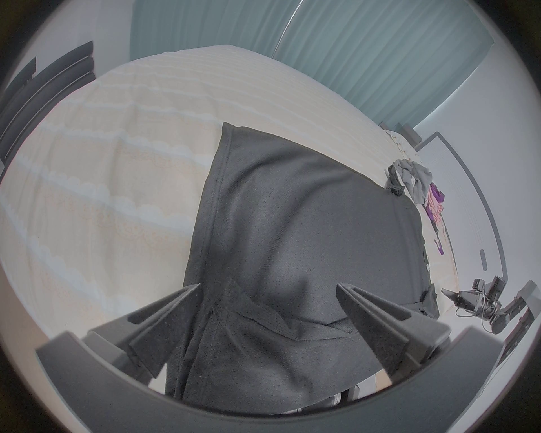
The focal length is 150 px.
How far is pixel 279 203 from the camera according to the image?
0.15 m

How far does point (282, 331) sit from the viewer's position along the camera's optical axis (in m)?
0.10

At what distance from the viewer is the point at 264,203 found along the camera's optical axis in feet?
0.48

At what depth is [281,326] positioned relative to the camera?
10.3 cm

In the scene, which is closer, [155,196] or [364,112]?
[155,196]

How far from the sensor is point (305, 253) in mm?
144

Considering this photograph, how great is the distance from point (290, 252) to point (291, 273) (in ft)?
0.07

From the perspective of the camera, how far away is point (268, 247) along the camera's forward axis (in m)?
0.13

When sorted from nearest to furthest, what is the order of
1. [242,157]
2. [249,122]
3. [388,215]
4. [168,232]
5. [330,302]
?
[168,232]
[330,302]
[242,157]
[249,122]
[388,215]

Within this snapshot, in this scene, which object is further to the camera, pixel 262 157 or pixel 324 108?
pixel 324 108

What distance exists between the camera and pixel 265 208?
145 millimetres

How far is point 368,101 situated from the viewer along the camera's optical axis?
107.7cm

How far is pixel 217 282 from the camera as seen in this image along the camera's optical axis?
10.0 centimetres

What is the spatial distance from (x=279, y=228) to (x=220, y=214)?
0.06m

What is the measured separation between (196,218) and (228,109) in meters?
0.20

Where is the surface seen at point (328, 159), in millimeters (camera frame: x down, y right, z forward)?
(-103, 106, 243)

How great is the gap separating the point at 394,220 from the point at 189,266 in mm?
383

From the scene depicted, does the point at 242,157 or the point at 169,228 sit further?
the point at 242,157

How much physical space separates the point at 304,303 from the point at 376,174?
1.287 ft

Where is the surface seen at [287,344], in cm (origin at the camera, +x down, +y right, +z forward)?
(10.6, 1.4, 9.8)

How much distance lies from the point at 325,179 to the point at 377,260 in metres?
0.15

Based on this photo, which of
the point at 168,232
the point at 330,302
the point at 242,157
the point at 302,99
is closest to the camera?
the point at 168,232

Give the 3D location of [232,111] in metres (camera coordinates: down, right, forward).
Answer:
(-0.173, -0.062, 0.206)
